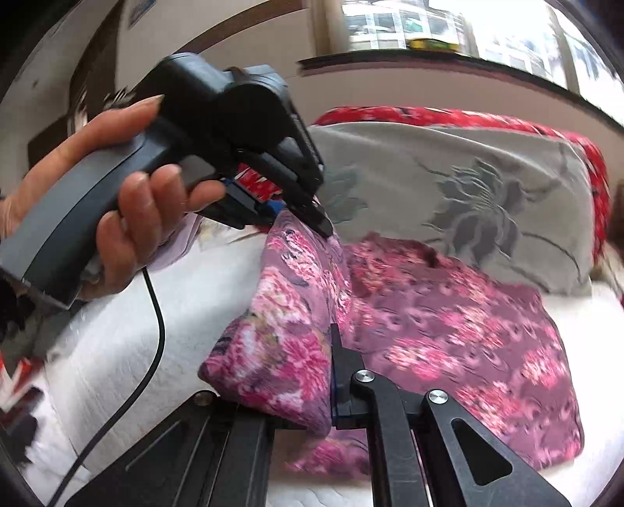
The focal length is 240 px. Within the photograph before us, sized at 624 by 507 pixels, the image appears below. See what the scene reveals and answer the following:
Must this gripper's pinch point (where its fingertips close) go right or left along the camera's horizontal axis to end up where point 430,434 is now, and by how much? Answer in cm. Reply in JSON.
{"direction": "right", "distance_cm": 3.5}

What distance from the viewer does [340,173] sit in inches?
12.22

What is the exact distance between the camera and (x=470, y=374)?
0.167 m

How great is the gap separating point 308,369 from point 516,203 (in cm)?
32.1

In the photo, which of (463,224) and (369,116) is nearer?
(463,224)

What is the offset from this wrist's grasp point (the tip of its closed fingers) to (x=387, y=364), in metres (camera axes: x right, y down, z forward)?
(0.061, 0.052, 0.064)

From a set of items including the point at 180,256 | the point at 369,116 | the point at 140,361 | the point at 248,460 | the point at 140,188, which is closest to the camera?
the point at 248,460

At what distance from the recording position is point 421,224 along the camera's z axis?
27.8 centimetres

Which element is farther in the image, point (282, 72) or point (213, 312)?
point (282, 72)

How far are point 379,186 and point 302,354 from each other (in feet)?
0.870

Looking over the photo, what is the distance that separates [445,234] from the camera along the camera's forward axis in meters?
0.268

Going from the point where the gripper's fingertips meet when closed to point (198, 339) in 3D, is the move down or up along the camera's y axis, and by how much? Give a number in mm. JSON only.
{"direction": "down", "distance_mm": 51}

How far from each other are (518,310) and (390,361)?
19.6 cm

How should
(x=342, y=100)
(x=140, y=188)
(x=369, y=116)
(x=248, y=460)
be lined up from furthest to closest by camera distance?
(x=342, y=100), (x=369, y=116), (x=140, y=188), (x=248, y=460)

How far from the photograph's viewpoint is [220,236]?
1.618ft

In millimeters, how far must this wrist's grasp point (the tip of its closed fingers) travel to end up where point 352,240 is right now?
206

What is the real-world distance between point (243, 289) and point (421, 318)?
237mm

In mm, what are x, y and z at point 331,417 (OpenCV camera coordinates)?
(5, 52, 71)

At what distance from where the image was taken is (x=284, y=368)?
0.073 meters

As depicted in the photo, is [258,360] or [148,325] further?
[148,325]

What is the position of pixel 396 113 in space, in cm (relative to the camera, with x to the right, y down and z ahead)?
(13.2, -25.2, 32.3)

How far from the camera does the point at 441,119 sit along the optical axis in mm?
297

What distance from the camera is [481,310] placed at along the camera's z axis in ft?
0.726

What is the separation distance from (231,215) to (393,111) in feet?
1.110

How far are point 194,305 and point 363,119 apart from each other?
39.0 centimetres

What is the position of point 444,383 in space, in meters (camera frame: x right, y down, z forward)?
(0.109, 0.101, 0.167)

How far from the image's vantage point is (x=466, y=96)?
1.412 feet
